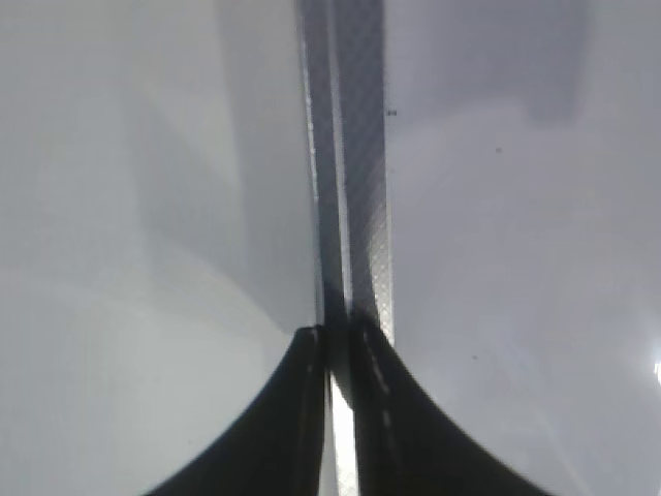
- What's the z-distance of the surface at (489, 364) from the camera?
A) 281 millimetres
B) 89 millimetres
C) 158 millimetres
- C)
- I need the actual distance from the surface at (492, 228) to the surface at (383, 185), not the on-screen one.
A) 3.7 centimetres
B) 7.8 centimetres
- A)
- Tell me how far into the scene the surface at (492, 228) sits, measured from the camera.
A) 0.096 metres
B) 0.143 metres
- B)
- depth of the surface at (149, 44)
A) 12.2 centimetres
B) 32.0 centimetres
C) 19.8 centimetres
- A)
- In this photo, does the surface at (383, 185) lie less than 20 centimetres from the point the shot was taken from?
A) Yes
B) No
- A)
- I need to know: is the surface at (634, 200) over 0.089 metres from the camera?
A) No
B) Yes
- B)
